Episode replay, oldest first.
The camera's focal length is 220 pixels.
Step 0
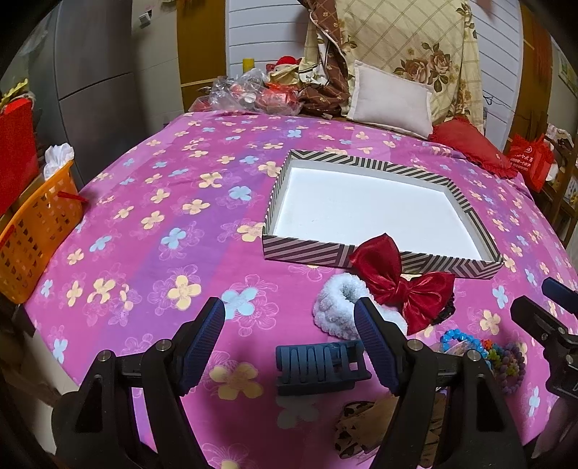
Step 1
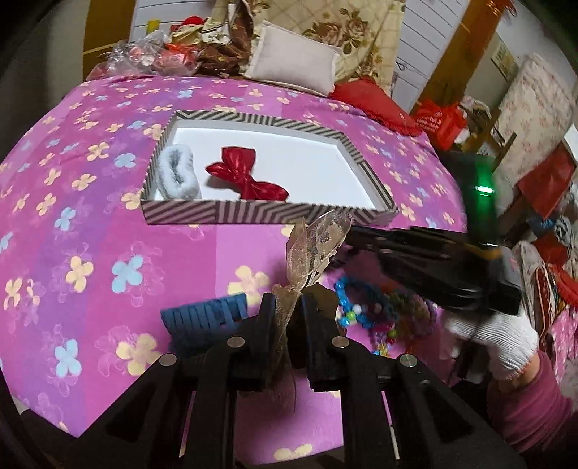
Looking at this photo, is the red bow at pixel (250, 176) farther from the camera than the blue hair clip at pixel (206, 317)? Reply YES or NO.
YES.
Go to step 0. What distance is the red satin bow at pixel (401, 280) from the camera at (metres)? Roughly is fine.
0.19
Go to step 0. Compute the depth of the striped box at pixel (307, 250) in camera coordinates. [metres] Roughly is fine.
0.22
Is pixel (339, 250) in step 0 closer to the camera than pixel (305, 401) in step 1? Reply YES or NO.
NO.
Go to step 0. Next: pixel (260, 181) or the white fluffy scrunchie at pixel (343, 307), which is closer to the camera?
white fluffy scrunchie at pixel (343, 307)
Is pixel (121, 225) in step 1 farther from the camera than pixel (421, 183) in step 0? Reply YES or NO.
NO.
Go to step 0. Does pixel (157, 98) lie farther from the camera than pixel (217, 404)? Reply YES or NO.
YES.
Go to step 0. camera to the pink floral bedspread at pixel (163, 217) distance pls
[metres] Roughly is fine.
0.30
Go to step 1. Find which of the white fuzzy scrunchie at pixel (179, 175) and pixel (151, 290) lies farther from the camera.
white fuzzy scrunchie at pixel (179, 175)
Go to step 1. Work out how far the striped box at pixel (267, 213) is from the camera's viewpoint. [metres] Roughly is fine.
0.23
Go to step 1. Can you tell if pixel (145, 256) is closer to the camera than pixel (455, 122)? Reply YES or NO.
YES.
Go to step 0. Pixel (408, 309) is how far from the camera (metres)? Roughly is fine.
0.18
